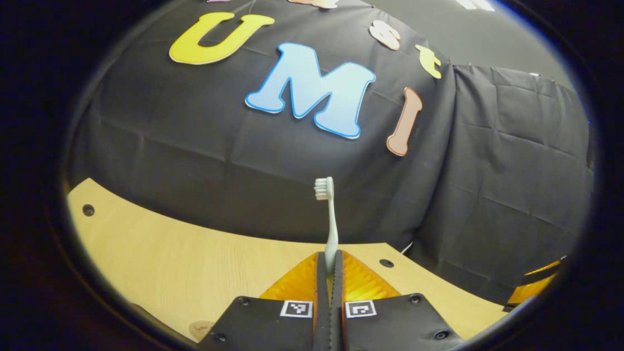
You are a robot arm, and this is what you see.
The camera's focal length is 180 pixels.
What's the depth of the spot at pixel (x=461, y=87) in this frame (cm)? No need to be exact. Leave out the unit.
62
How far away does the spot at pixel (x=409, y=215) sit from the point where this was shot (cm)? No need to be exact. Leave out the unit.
81
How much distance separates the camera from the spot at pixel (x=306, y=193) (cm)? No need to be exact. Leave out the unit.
62
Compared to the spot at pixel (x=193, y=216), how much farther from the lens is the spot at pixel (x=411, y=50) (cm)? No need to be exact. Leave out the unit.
10
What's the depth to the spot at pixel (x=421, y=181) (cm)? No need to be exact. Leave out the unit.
77
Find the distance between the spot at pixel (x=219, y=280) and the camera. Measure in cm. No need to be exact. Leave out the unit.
26
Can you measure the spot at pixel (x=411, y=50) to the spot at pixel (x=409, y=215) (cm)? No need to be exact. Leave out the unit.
100
